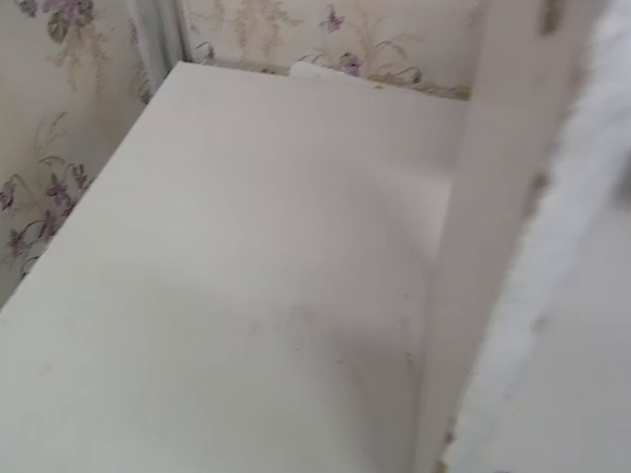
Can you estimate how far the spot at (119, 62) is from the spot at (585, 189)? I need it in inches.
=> Around 19.5 in
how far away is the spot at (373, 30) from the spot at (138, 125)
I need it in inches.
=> Around 9.2 in
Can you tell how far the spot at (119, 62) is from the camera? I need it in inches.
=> Around 19.5 in
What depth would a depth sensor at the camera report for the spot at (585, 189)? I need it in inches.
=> Around 3.4 in
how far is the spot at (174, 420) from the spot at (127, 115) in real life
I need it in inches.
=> Around 12.8 in
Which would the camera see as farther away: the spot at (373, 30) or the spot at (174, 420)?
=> The spot at (373, 30)
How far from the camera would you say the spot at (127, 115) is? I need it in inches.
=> Around 20.6 in
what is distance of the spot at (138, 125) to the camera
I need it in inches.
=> Around 18.3 in
